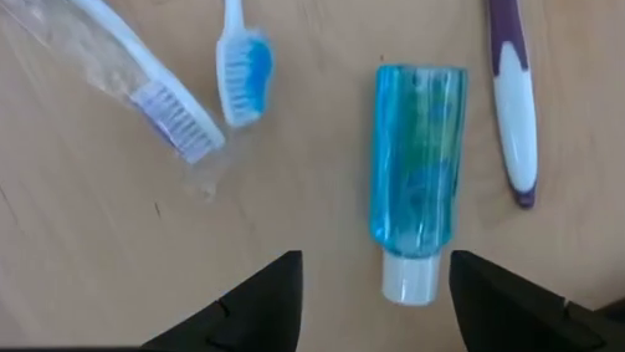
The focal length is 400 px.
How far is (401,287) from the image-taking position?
0.154 meters

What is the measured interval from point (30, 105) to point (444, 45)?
0.150 m

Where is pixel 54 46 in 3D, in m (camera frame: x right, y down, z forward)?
(-0.084, -0.042, 0.138)

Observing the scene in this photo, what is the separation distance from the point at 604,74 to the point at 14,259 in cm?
25.1

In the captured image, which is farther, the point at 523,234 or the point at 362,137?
the point at 523,234

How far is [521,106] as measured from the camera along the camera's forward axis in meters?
0.160

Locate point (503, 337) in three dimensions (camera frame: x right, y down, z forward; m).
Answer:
(0.037, 0.031, 0.074)

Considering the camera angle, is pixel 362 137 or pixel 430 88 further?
pixel 362 137

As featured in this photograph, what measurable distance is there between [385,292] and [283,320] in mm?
86

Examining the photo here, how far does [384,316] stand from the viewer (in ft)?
0.588

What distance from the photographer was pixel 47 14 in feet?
0.447

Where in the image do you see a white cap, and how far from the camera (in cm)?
[410,280], 15.3 cm

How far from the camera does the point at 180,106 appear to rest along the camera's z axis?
140mm

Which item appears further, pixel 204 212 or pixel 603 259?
pixel 603 259

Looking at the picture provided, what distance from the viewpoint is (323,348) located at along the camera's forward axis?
17.8 cm

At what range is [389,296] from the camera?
15.6 cm

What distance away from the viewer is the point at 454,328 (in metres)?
0.187

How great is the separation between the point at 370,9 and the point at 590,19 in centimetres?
9.7
